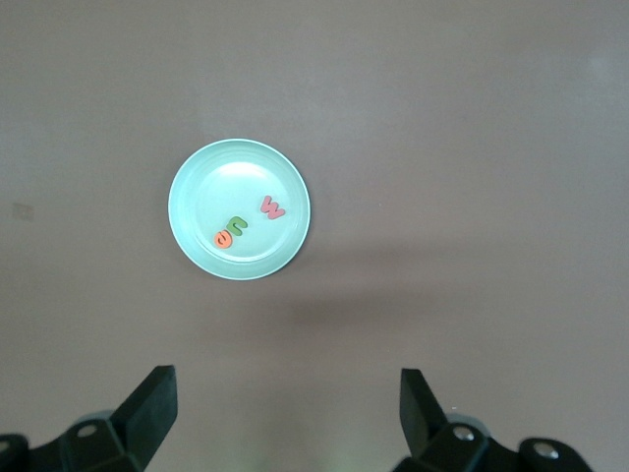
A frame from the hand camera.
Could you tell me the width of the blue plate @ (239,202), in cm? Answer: 19.6 centimetres.
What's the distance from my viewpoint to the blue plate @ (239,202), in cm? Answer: 55.1 centimetres.
